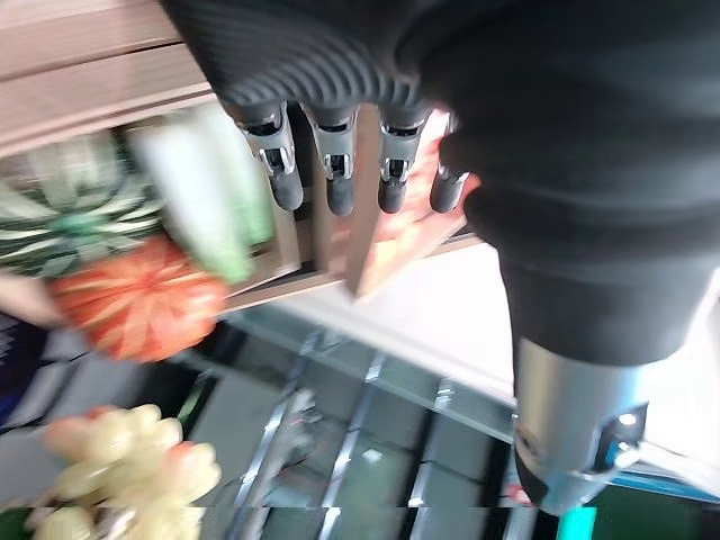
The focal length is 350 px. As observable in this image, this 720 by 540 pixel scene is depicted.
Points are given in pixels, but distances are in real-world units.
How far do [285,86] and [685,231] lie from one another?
0.085 metres

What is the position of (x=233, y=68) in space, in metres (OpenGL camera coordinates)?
(-0.029, 0.049, -0.077)

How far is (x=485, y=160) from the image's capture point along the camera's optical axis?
0.066m

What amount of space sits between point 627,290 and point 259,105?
0.303 feet

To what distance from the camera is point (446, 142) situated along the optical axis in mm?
72

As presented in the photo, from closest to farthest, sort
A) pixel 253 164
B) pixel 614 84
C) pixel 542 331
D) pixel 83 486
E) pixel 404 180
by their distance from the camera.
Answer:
1. pixel 614 84
2. pixel 542 331
3. pixel 404 180
4. pixel 83 486
5. pixel 253 164

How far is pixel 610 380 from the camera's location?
7.4cm

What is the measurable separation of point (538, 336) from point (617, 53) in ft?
0.171

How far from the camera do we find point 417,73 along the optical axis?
6.7 cm

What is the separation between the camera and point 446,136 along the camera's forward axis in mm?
72

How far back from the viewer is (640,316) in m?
0.064

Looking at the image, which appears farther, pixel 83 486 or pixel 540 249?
pixel 83 486

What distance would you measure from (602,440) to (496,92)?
0.083 meters

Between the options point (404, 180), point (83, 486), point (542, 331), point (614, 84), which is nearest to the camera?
point (614, 84)

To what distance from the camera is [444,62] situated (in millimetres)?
61

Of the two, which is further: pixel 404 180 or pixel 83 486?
pixel 83 486

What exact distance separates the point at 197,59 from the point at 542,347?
10.1cm

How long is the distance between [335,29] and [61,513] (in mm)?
259

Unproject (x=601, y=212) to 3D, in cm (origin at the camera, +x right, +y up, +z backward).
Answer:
(3.9, 1.3, -5.9)

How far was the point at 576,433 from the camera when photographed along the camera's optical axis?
8.9cm

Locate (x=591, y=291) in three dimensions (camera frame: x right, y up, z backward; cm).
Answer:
(4.0, 0.0, -6.4)

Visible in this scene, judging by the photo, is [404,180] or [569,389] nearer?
[569,389]

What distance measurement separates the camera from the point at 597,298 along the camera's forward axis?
6.4 cm
